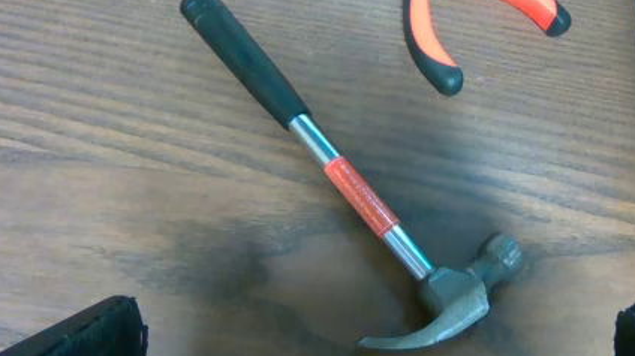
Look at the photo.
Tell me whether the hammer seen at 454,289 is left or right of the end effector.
right
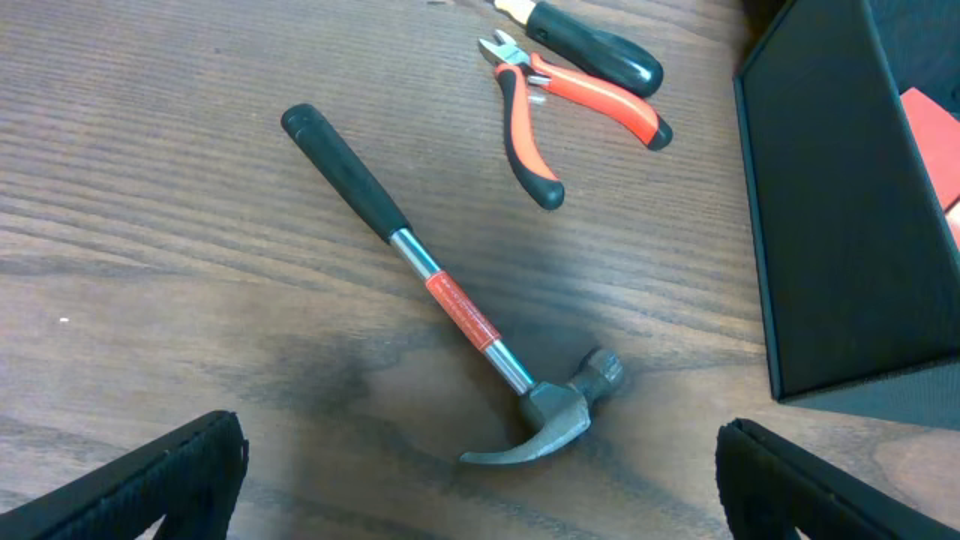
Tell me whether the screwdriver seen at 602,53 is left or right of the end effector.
right
